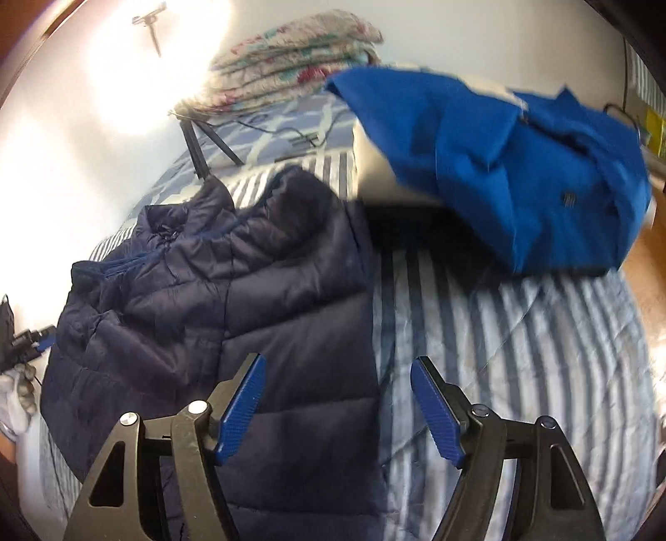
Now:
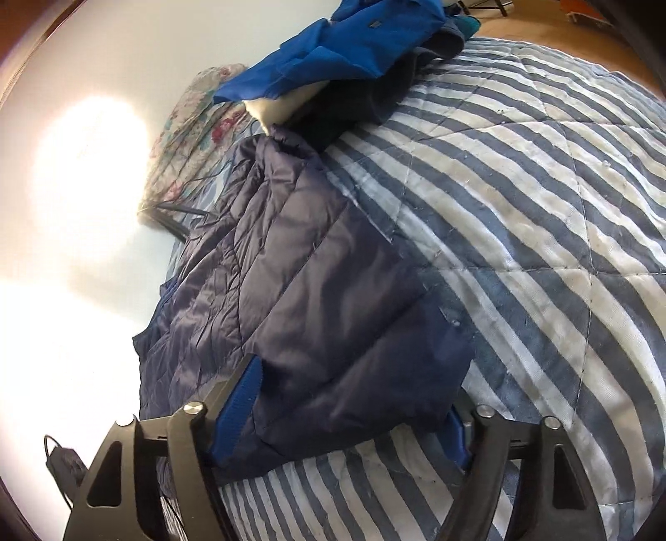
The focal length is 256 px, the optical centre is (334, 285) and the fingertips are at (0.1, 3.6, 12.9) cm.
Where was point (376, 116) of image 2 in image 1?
[472, 289]
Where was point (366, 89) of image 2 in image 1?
[491, 262]
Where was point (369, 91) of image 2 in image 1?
[489, 263]
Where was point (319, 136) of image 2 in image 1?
[399, 228]
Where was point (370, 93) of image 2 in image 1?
[489, 266]
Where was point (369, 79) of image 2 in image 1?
[506, 266]
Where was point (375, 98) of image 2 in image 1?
[487, 272]
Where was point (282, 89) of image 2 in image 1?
[415, 179]
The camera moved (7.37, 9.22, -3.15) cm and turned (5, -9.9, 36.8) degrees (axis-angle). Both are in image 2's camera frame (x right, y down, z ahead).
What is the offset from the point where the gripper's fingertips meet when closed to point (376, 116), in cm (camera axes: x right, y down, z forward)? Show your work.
Same point in image 1: (472, 289)
Lens distortion: large, but it has little effect on this depth
With the camera's turn undone = (472, 289) rotated by (-5, 9.9, -36.8) degrees = (509, 205)
Parallax in x = 509 − 376 = 133 px
Pixels from centre = 509 − 334 = 175 px
Depth = (focal length × move right − pixels from centre × move ahead) / parallax = (256 × 7.37 − 175 × (-3.15)) / 133 = (1886.72 − (-551.25)) / 133 = 2437.97 / 133 = 18.3 cm
Right of the camera ≈ 3.6 cm
Down from the camera ≈ -14.5 cm
Offset = (right, down, depth) − fingertips = (3.6, -14.5, 18.3) − (0.1, 3.6, 12.9) = (3.5, -18.1, 5.4) cm
Between the fingers? no
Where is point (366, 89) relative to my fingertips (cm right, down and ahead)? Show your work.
Same point in image 1: (491, 262)
Lens distortion: large, but it has little effect on this depth
With the camera's turn undone = (491, 262) rotated by (-5, 9.9, -36.8) degrees = (507, 169)
Parallax in x = 507 − 366 = 141 px
Pixels from centre = 507 − 334 = 173 px
Depth = (focal length × move right − pixels from centre × move ahead) / parallax = (256 × 7.37 − 173 × (-3.15)) / 141 = (1886.72 − (-544.95)) / 141 = 2431.67 / 141 = 17.2 cm
Right of the camera ≈ 2.8 cm
Down from the camera ≈ -17.0 cm
Offset = (right, down, depth) − fingertips = (2.8, -17.0, 17.2) − (0.1, 3.6, 12.9) = (2.7, -20.6, 4.3) cm
Between the fingers? no
